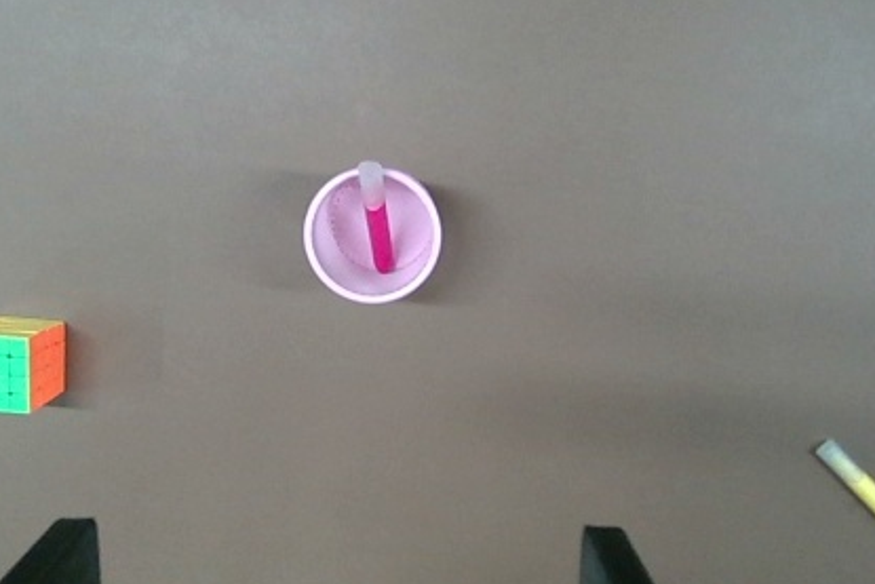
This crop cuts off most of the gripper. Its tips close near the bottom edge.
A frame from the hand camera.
Fingertips to the pink marker near <370, 171>, what's the distance? Tell me briefly.
roughly 395 millimetres
